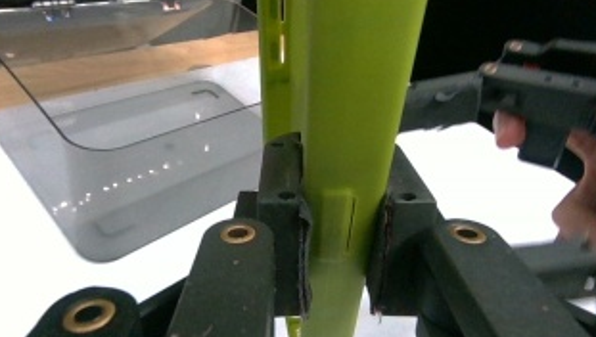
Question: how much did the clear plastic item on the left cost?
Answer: Can't tell its price from the photo.

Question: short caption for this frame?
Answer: Gripper holding a green object

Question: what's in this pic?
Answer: A black gripper holds an upright lime-green object over a white surface, with a clear plastic item on the left and a hand by another black mechanism on the right.

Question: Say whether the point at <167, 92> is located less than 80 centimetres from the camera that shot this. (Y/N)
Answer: Y.

